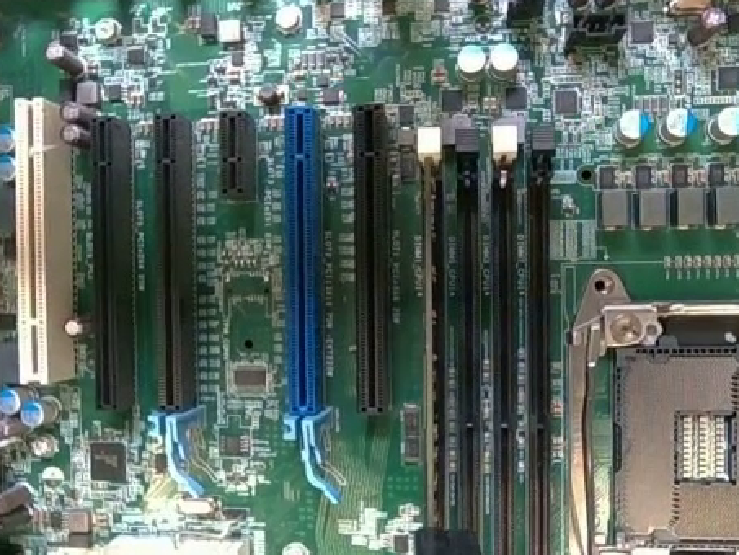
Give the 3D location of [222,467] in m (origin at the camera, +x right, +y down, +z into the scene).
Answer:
(-0.046, 0.060, 0.201)

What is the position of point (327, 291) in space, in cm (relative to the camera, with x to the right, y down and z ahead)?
(-1.3, 0.4, 19.8)

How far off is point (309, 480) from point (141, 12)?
15.7cm

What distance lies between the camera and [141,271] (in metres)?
0.206

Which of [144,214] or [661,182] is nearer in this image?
[661,182]

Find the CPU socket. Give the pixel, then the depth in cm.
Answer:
(699, 448), 18.0 cm

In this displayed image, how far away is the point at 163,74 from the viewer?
207mm

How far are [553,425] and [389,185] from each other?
86mm

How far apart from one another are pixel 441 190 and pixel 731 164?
8.4 centimetres

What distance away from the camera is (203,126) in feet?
0.670

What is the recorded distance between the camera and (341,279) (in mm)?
197

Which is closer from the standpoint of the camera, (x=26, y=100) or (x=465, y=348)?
(x=465, y=348)

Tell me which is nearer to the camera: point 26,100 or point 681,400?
point 681,400

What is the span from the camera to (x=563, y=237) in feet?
0.616

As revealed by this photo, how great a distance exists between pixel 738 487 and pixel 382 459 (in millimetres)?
104

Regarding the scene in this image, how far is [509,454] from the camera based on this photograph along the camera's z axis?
186mm

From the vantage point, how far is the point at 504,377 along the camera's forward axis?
18.6 cm

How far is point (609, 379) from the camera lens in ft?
0.603
